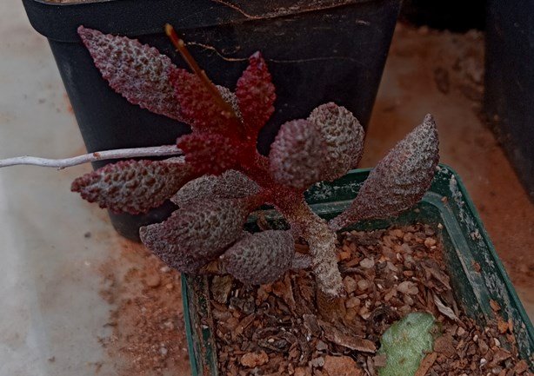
Input: Do you know how wide the red plant stem at x=301, y=224 is? (in m)
Output: 0.007 meters
Input: The wood chip at x=347, y=339, the red plant stem at x=301, y=224: bigger?
Output: the red plant stem
Input: which of the thick succulent leaf at x=134, y=184 and the red plant stem at x=301, y=224 does the camera see from farther away
Output: the red plant stem
